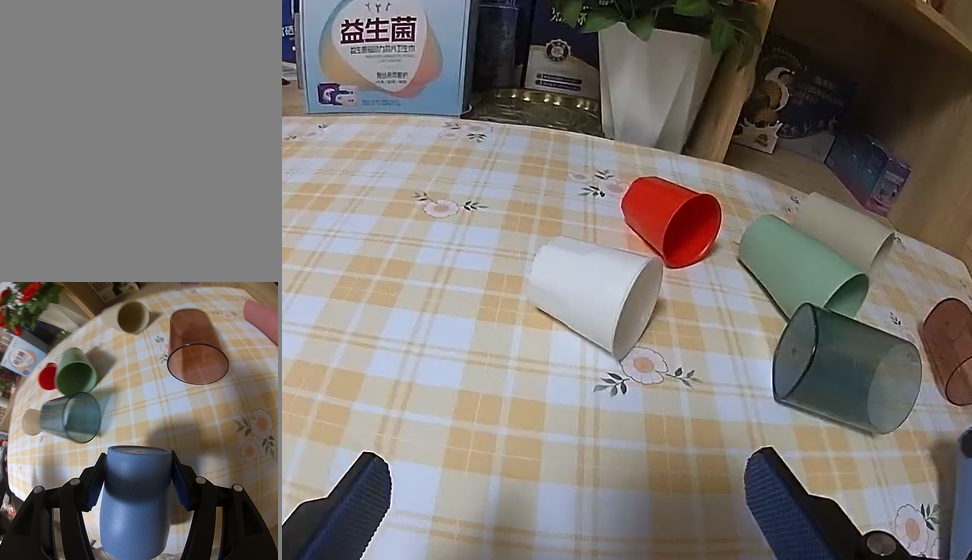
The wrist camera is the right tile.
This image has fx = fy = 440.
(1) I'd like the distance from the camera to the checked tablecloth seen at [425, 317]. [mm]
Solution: 257 mm
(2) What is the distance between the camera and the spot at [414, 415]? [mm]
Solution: 204 mm
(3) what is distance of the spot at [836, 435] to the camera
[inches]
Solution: 10.7 in
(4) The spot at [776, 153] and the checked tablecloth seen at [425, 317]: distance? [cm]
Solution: 74.1 cm
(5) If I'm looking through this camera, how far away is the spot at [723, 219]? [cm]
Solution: 46.2 cm
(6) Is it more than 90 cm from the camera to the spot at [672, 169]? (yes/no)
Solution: no
